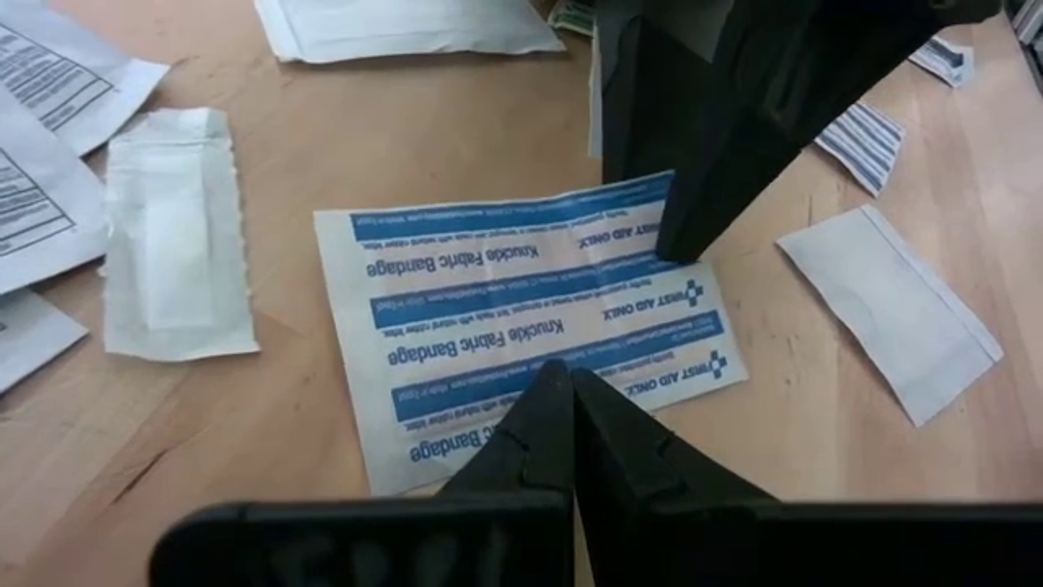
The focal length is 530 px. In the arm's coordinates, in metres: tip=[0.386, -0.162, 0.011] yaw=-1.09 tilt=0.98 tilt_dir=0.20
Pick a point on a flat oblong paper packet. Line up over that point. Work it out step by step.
Flat oblong paper packet: at (522, 310)
Spot straight below the gripper: (571, 393)
Offset right in the picture ≈ -0.011 m
Offset up in the picture ≈ 0.017 m
Picture right, in the arm's axes = (cos(yaw), sin(yaw)) = (cos(-1.09), sin(-1.09)) = (0.462, -0.887)
Picture up, in the arm's axes = (-sin(yaw), cos(yaw)) = (0.887, 0.462)
Move = offset right × picture right + offset up × picture up = -0.011 × (0.462, -0.887) + 0.017 × (0.887, 0.462) = (0.010, 0.018) m
Target = tip + move = (0.386, -0.162) + (0.010, 0.018) = (0.396, -0.144) m
Distance to move = √(0.010² + 0.018²) = 0.021 m
Lined up before the move (within 0.02 m)? 0.021 ≥ 0.02, so no
